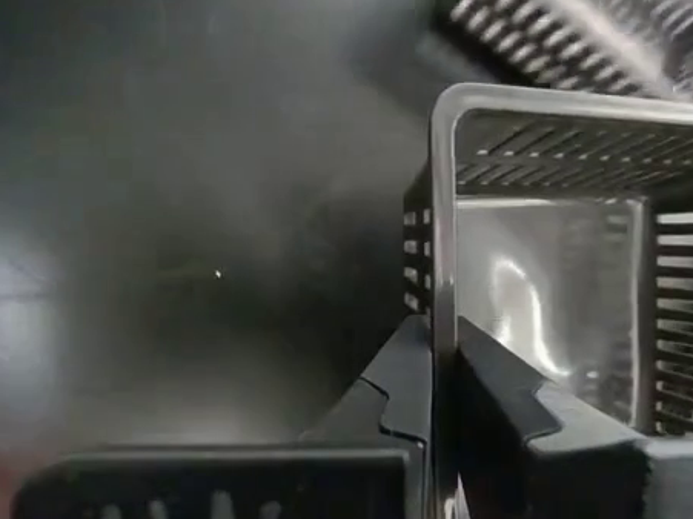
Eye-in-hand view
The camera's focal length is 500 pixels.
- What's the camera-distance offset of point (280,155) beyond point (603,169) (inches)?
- About 1.2 in.
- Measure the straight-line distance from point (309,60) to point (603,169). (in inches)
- About 4.0 in.
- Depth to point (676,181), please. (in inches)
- About 5.9 in.
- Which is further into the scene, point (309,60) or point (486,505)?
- Point (309,60).
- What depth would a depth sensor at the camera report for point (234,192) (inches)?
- About 6.6 in.
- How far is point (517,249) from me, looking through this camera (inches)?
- About 6.4 in.
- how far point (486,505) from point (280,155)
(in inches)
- About 5.0 in.
